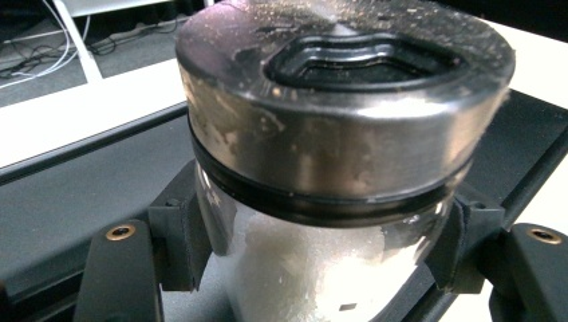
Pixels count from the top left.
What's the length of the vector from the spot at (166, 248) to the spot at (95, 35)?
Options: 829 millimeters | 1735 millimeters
1735 millimeters
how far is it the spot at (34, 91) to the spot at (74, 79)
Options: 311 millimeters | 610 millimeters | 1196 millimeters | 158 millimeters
158 millimeters
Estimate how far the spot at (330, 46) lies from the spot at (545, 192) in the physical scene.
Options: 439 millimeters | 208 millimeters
208 millimeters
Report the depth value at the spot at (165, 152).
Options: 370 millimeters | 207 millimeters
207 millimeters
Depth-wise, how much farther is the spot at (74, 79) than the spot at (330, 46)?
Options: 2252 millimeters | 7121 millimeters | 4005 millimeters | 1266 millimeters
1266 millimeters
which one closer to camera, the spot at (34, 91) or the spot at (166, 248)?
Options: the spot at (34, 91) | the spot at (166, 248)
the spot at (166, 248)
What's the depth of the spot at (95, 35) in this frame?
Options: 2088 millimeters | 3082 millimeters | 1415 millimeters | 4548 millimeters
1415 millimeters
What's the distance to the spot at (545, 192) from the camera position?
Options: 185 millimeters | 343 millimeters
185 millimeters
